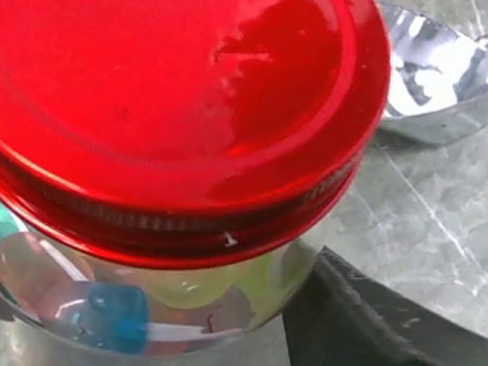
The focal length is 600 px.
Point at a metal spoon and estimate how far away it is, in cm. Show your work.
Position in the image: (450, 87)
Edge pixels: (452, 143), (463, 35)
Span in pixels = √((463 − 452)² + (143 − 35)²) = 109 px
Actual span ≈ 4.4 cm
Distance = focal length × actual span ÷ span in pixels = 600 × 4.4 ÷ 109 = 24.2 cm
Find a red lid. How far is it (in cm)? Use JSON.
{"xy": [166, 57], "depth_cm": 7.5}
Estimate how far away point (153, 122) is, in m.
0.070
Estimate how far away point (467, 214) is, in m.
0.230
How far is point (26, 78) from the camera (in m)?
0.071
